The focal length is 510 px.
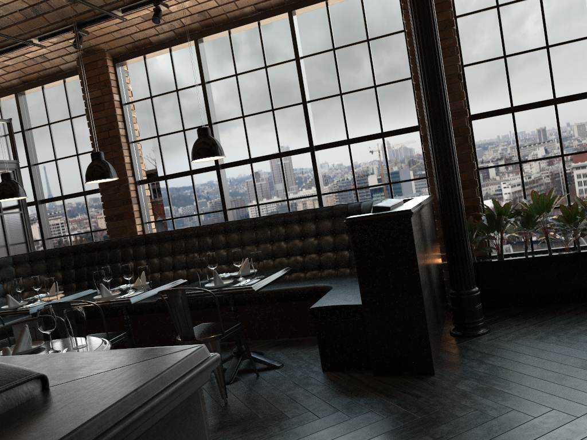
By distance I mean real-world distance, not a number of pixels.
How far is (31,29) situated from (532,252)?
5600 millimetres

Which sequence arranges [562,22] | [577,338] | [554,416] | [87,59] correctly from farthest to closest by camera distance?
[87,59], [562,22], [577,338], [554,416]

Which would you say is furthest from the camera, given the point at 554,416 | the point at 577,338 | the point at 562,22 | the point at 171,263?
the point at 171,263

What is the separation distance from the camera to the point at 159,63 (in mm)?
6438

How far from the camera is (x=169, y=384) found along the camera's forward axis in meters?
0.70

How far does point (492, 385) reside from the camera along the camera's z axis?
3163 mm

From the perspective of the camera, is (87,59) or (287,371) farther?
(87,59)

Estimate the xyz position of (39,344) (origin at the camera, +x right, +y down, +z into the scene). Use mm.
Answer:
(-1447, 710, 2893)

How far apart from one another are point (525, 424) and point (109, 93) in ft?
19.3

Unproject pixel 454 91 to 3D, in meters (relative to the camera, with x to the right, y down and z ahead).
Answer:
(1.63, -1.29, 5.13)

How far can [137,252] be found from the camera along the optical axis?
240 inches

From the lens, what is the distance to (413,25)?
164 inches

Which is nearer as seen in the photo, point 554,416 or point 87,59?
point 554,416

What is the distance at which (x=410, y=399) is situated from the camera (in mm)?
3161

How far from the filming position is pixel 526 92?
5.09 m

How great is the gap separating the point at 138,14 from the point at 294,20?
5.82 ft

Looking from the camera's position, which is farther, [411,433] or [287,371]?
[287,371]

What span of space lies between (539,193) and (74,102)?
591 cm

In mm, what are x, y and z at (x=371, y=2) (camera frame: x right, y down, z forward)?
(840, -2360, 5499)

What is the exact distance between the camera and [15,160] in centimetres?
715

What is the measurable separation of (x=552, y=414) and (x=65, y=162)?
6.58m

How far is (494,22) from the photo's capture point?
5.12m

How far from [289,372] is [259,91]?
3407mm
